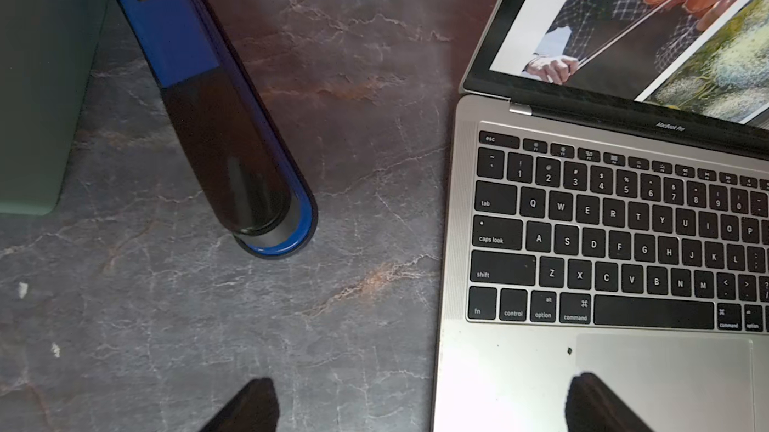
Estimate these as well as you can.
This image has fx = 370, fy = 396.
Input: Is the laptop still farther away than 300 millimetres along the line the tool tip is pointing?
Output: No
Input: Is the laptop sitting left or right of the fingertips?
Output: Right
Input: Find how much the laptop is above or below the end effector axis, per the wrist camera. (Unit: millimetres)
Output: 69 millimetres up
